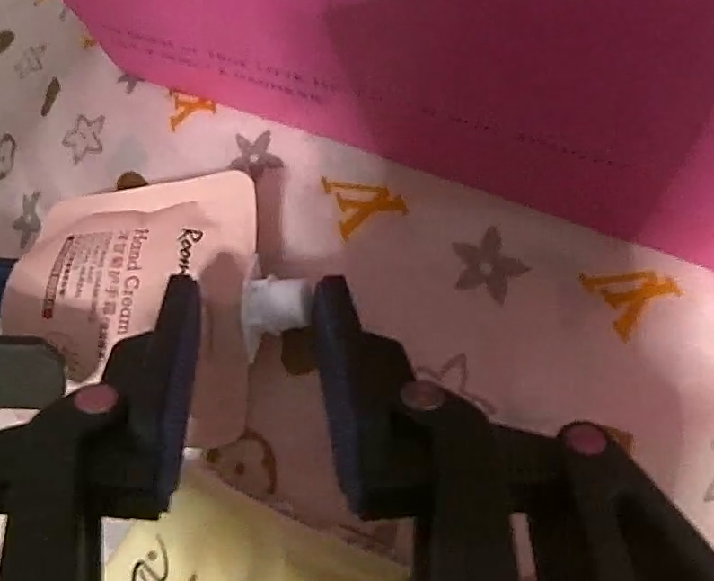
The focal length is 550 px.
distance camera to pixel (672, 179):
104 millimetres
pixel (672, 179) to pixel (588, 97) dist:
29 millimetres
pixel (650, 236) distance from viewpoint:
128 millimetres
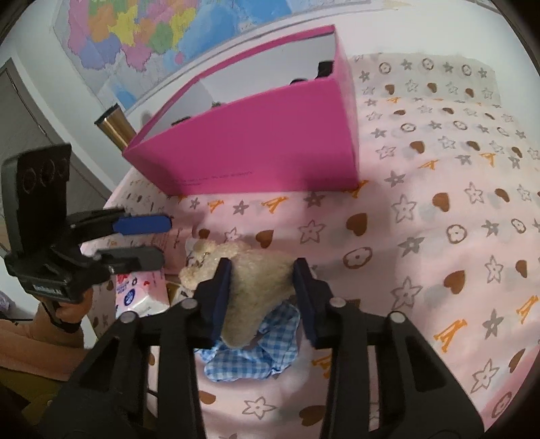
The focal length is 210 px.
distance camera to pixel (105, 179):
1168 millimetres
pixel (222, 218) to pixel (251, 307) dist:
135 millimetres
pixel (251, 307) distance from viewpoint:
100 millimetres
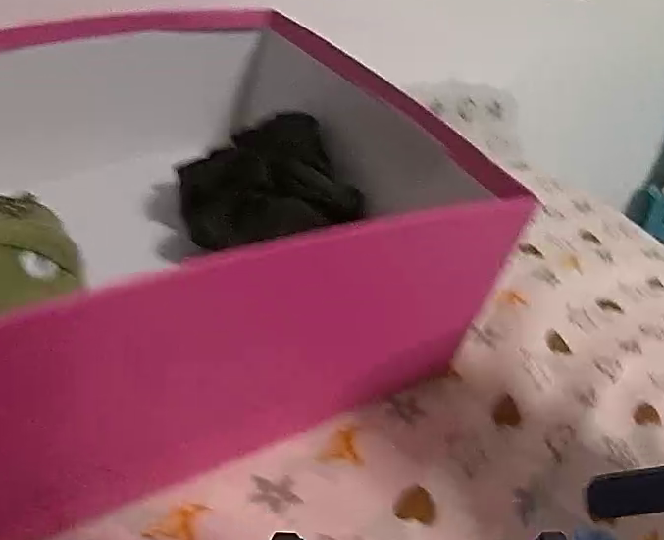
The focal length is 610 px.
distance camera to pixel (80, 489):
181 millimetres
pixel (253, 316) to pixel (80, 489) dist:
83 millimetres
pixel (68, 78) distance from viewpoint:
326 millimetres
